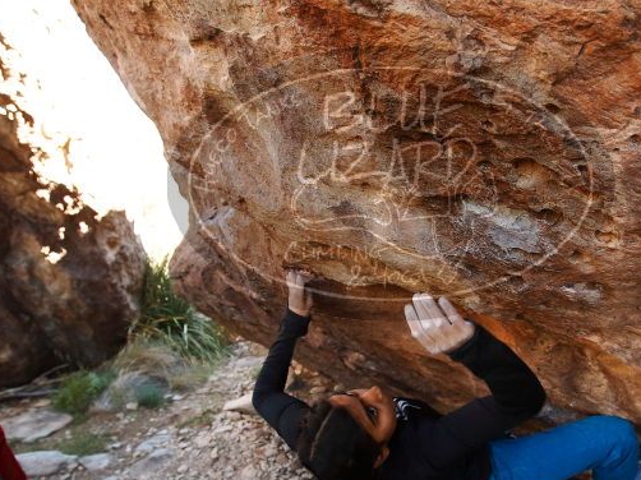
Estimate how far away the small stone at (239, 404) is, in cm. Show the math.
Edges: (222, 407), (254, 407)
Actual size ≈ 24.0 cm
Size in pixels = 254 - 222 = 32 px
Focal length ≈ 600 px
Depth = focal length · actual size / size in pixels = 600 · 24.0 / 32 = 450.0 cm
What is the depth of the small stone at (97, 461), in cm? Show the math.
Edges: (78, 463), (112, 459)
Actual size ≈ 24.5 cm
Size in pixels = √((112 - 78)² + (463 - 459)²) = 34 px
Depth = focal length · actual size / size in pixels = 600 · 24.5 / 34 = 432.4 cm
